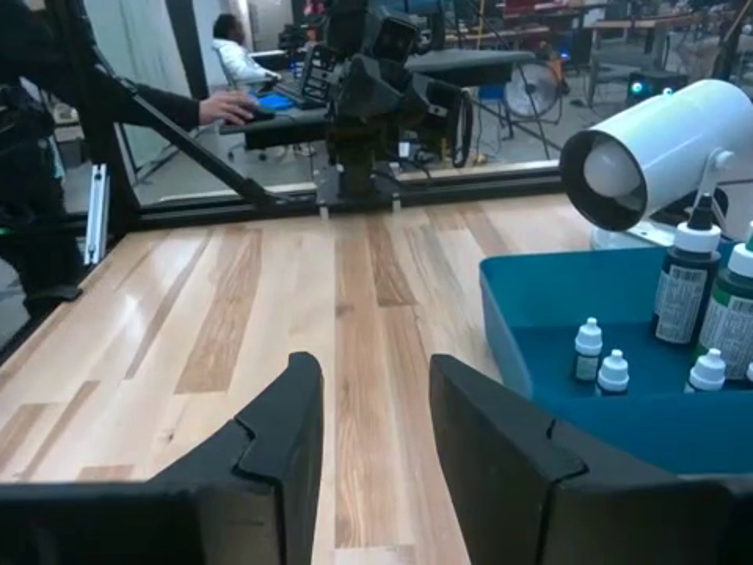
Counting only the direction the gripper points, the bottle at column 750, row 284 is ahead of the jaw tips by 8.4 inches.
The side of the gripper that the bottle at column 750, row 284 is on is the right.
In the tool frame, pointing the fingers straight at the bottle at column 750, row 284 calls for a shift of 10.5 inches right and 2.3 inches down.
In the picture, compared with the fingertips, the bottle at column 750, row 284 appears higher.
